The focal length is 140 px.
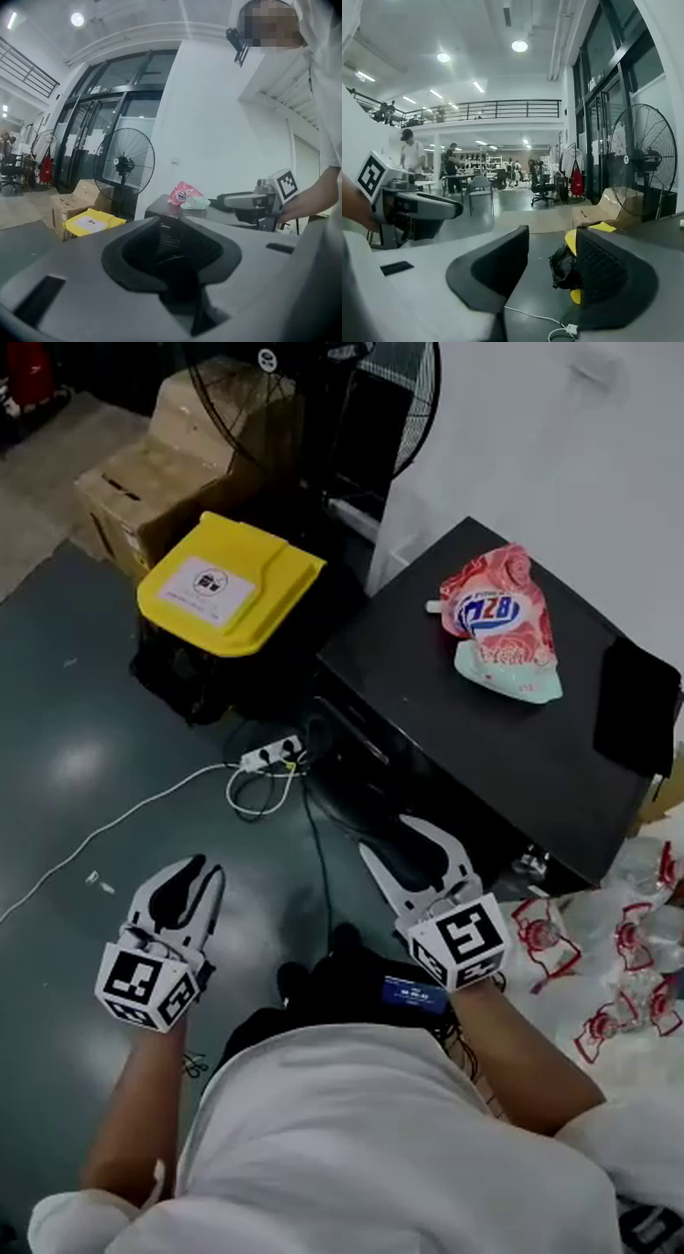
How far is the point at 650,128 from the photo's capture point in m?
1.027

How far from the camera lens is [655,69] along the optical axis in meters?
0.806

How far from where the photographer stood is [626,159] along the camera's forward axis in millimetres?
750

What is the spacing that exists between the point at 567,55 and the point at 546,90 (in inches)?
69.54

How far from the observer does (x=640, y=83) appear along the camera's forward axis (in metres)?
1.130

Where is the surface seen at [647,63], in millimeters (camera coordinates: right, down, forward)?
(1590, -1369, 895)

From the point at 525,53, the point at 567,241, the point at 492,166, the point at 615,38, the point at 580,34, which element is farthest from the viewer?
the point at 492,166

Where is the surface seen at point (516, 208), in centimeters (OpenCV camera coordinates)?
(7.8, 89.5, 331.5)

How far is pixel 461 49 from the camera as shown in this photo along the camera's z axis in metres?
4.149

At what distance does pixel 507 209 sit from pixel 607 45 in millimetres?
4321

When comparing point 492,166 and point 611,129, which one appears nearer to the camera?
point 611,129

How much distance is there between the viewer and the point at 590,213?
1.375m

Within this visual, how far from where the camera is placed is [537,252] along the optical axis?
1538mm

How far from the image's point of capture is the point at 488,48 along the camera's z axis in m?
4.083

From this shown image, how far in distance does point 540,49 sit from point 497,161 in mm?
4585

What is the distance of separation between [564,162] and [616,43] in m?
2.903

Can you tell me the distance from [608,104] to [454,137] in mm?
6149

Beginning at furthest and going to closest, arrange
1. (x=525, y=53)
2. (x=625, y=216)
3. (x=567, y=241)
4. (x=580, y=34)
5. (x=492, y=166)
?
(x=492, y=166)
(x=525, y=53)
(x=580, y=34)
(x=625, y=216)
(x=567, y=241)

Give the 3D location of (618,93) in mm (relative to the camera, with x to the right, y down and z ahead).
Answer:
(1693, -1306, 1657)

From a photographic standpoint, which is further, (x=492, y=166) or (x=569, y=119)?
(x=492, y=166)

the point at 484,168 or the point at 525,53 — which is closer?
the point at 525,53

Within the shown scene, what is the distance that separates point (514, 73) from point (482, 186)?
498.9 cm

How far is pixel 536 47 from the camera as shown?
379.1cm
